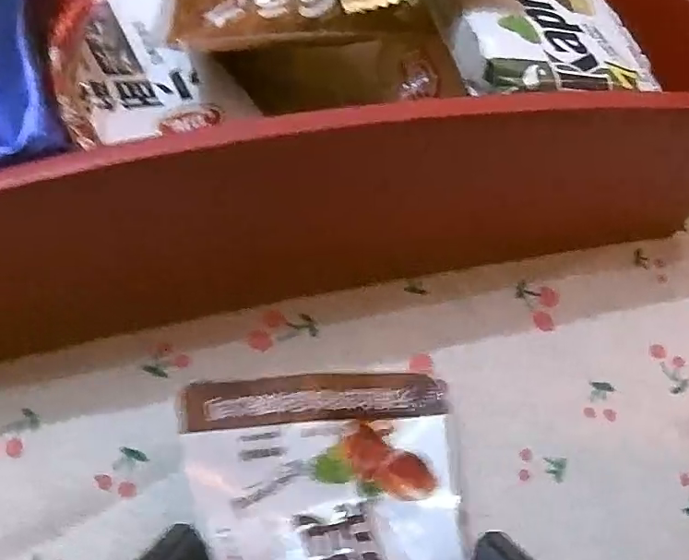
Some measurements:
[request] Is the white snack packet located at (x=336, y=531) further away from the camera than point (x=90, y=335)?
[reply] No.
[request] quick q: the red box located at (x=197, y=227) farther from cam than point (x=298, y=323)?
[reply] No.
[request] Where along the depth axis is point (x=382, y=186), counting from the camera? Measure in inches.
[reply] 6.3 in.
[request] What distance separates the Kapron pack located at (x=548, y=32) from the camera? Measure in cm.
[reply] 17.6 cm.
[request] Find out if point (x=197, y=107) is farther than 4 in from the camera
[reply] Yes.
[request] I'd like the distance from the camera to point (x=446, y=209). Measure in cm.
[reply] 17.5 cm.
